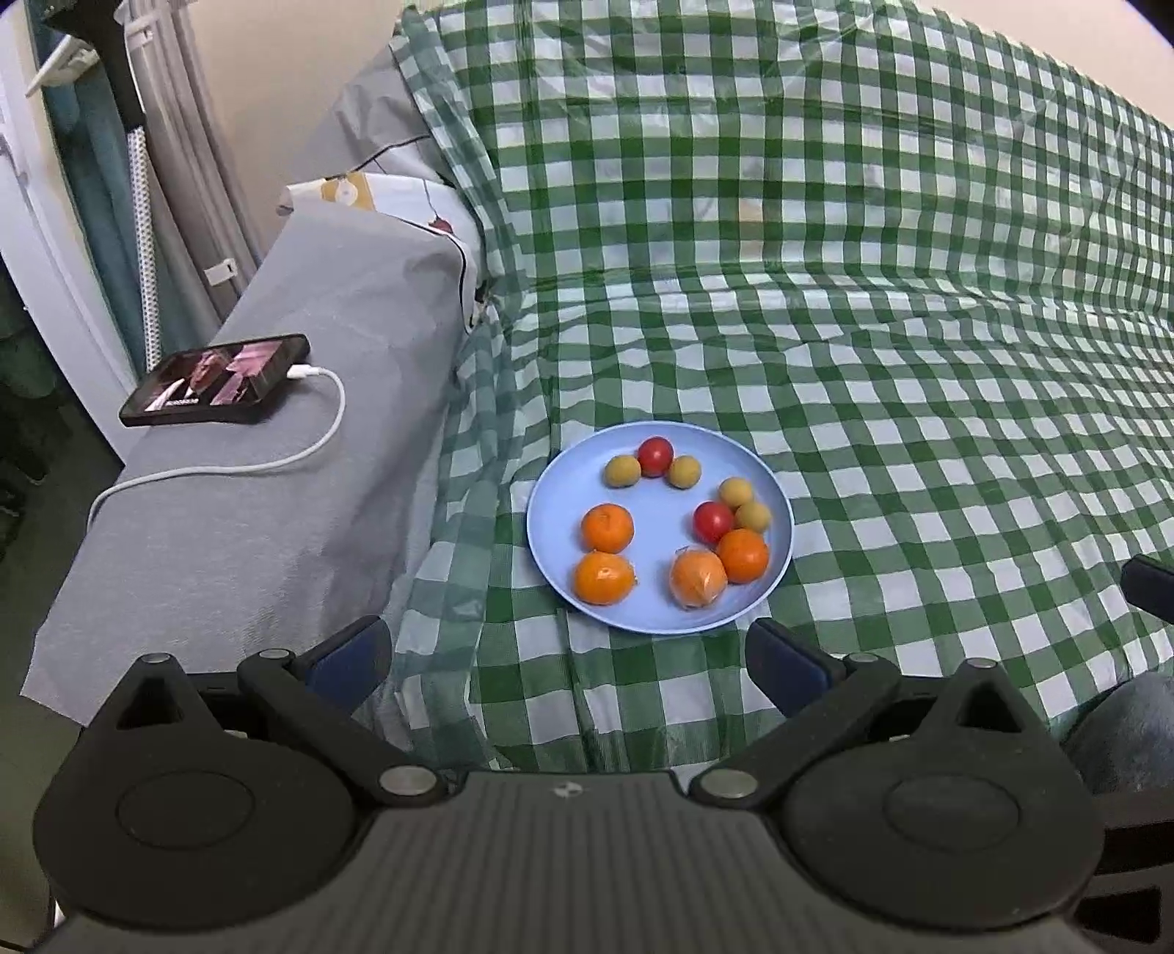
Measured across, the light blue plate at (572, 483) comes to 19.2 cm.
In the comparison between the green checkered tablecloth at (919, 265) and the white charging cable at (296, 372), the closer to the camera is the white charging cable.
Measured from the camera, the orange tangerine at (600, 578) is 34.8 cm away.
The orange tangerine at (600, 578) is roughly 4.0 cm across.
